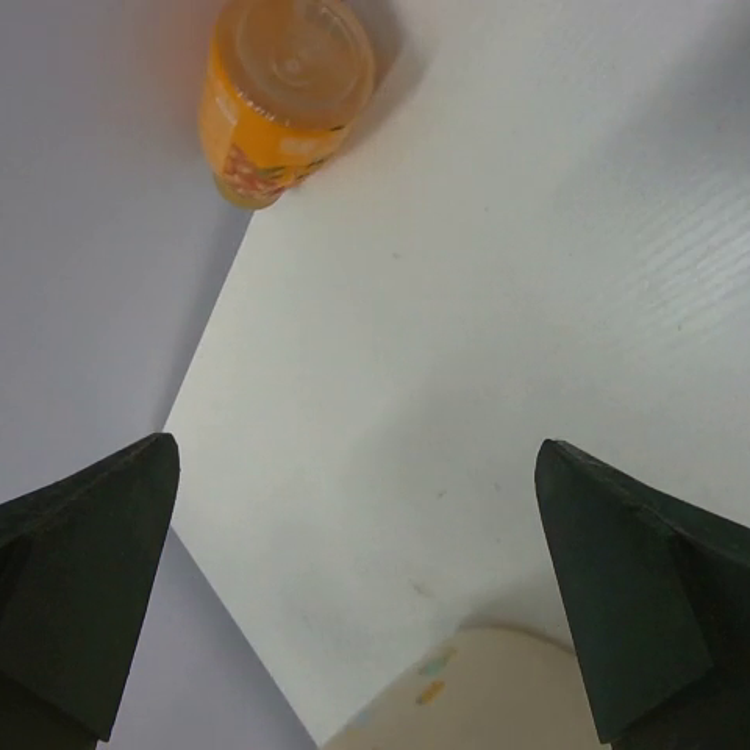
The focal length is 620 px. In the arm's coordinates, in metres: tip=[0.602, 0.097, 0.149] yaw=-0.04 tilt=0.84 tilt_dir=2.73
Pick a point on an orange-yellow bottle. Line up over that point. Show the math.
Orange-yellow bottle: at (289, 77)
Going straight down, the gripper lands at: (617, 286)
Gap right in the picture ≈ -0.117 m
Gap up in the picture ≈ 0.062 m
Picture right, in the arm's axes = (cos(yaw), sin(yaw)) = (cos(-0.04), sin(-0.04)) = (0.999, -0.040)
Picture up, in the arm's axes = (-sin(yaw), cos(yaw)) = (0.040, 0.999)
Move = gap right · picture right + gap up · picture up = -0.117 · (0.999, -0.040) + 0.062 · (0.040, 0.999) = (-0.114, 0.067) m
Target = tip + move = (0.602, 0.097) + (-0.114, 0.067) = (0.488, 0.164) m
Length of the move = √((-0.114)² + 0.067²) = 0.132 m
Lined up to begin with (within 0.02 m)? 0.132 ≥ 0.02, so no
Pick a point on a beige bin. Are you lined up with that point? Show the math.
Beige bin: at (494, 688)
Going straight down, the gripper lands at: (617, 286)
Gap right in the picture ≈ 0.010 m (as if seen from straight overhead; perspective puts the point's pixel left of the landing spot)
Gap up in the picture ≈ -0.203 m
Picture right, in the arm's axes = (cos(yaw), sin(yaw)) = (cos(-0.04), sin(-0.04)) = (0.999, -0.040)
Picture up, in the arm's axes = (-sin(yaw), cos(yaw)) = (0.040, 0.999)
Move = gap right · picture right + gap up · picture up = 0.010 · (0.999, -0.040) + (-0.203) · (0.040, 0.999) = (0.002, -0.203) m
Target = tip + move = (0.602, 0.097) + (0.002, -0.203) = (0.604, -0.106) m
Length of the move = √(0.002² + (-0.203)²) = 0.203 m
Lined up (within 0.02 m)? 0.203 ≥ 0.02, so no
